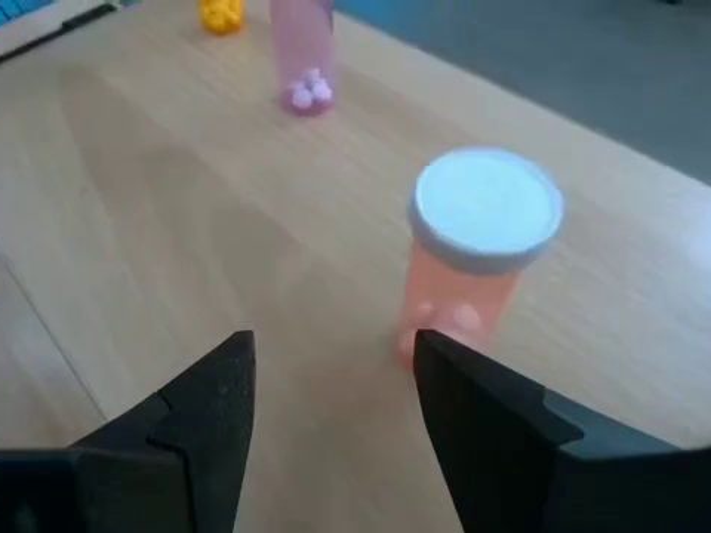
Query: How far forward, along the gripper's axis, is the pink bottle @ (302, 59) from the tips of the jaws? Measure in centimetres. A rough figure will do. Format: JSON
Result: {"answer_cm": 11}
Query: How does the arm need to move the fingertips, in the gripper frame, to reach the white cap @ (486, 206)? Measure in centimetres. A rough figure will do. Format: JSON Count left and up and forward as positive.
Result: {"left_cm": -2, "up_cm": 4, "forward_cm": -2}
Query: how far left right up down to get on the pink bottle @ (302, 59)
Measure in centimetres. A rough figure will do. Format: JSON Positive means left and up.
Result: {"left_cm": 1, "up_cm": 7}
